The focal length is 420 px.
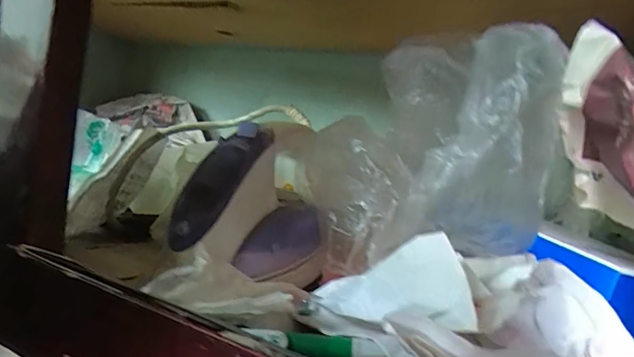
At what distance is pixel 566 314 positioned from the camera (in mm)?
167

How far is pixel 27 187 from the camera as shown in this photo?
183mm

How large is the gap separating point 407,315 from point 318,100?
0.453 m

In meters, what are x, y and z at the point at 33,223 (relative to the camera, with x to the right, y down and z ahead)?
(-0.125, 0.020, 0.183)

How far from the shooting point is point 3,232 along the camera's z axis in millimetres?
187

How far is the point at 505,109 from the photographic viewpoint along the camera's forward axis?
179 mm

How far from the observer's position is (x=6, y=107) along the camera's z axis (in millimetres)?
189

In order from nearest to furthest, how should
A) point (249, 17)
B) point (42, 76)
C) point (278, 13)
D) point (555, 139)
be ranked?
point (42, 76) → point (555, 139) → point (278, 13) → point (249, 17)

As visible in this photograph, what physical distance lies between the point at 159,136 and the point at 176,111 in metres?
0.258

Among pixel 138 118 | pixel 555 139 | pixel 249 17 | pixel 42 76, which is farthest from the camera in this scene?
pixel 138 118

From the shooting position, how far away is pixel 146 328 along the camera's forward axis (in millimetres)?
151

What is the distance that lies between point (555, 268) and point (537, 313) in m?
0.021

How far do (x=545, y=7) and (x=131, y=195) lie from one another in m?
0.390

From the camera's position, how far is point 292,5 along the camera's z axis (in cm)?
37.3

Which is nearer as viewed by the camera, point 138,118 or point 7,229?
point 7,229

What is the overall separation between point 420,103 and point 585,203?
14.1cm

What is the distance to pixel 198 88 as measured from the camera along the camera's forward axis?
0.643m

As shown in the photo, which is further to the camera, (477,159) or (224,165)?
(224,165)

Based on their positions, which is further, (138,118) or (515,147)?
(138,118)

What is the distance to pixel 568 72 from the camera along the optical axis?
0.207m

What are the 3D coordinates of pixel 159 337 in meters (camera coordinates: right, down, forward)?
(-0.056, 0.056, 0.148)

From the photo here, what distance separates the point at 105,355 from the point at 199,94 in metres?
0.535

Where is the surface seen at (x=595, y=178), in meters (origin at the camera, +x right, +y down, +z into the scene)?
(0.162, 0.000, 0.242)
